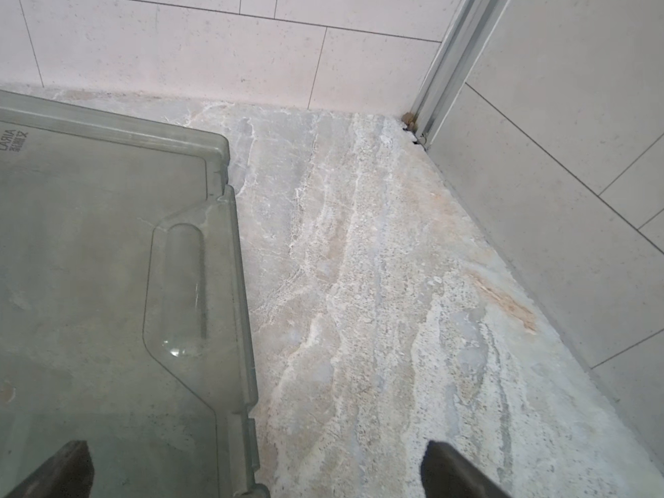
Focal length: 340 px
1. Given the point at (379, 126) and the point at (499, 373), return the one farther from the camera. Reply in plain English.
Farther: the point at (379, 126)
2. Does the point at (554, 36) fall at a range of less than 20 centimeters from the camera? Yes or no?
no
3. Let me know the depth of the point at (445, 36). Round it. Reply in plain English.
It's about 46 centimeters away.
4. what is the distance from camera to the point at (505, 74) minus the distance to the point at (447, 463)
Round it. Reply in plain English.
The gap is 33 centimeters.
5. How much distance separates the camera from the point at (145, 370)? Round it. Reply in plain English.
Roughly 16 centimeters from the viewpoint.
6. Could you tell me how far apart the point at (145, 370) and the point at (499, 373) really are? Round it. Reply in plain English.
My estimate is 22 centimeters.
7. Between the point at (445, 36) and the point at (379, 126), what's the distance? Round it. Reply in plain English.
Straight line: 13 centimeters.
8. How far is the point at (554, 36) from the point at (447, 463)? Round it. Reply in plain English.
Straight line: 41 centimeters.
